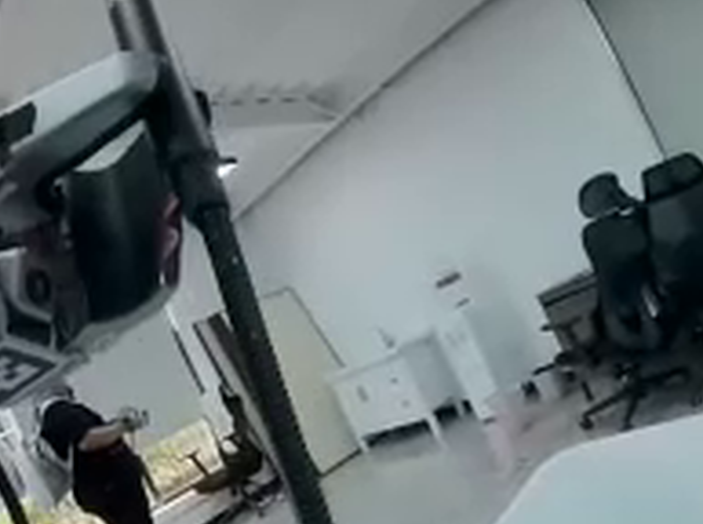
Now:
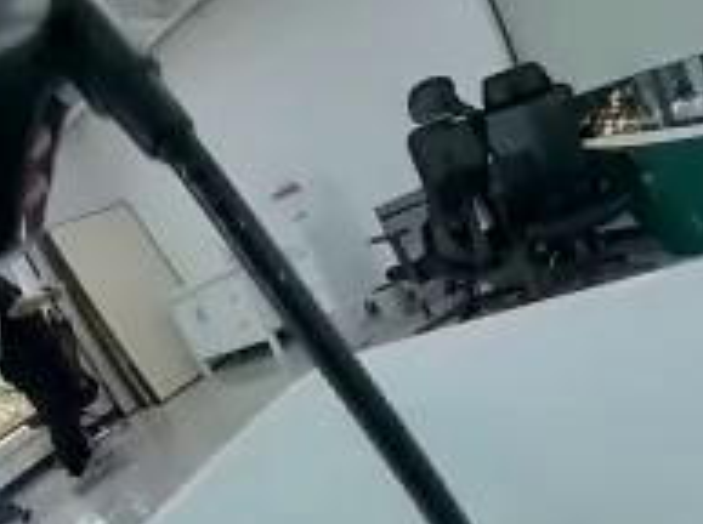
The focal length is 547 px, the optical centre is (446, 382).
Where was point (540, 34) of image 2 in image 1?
[682, 122]
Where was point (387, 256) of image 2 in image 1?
[554, 342]
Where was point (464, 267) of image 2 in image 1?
[633, 352]
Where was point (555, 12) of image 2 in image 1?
[695, 101]
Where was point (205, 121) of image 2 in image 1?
[367, 215]
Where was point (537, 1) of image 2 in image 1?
[677, 92]
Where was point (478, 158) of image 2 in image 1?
[641, 246]
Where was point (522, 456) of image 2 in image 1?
out of view
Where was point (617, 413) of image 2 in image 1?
out of view
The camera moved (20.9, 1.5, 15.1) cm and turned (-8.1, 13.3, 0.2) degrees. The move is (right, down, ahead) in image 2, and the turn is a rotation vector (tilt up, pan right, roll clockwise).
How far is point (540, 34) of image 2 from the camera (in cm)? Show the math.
In image 1: (682, 122)
Lens distortion: too large to triangulate
Depth ≈ 299.5 cm
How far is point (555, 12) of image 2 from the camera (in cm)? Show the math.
In image 1: (695, 101)
Lens distortion: too large to triangulate
Depth ≈ 289.6 cm
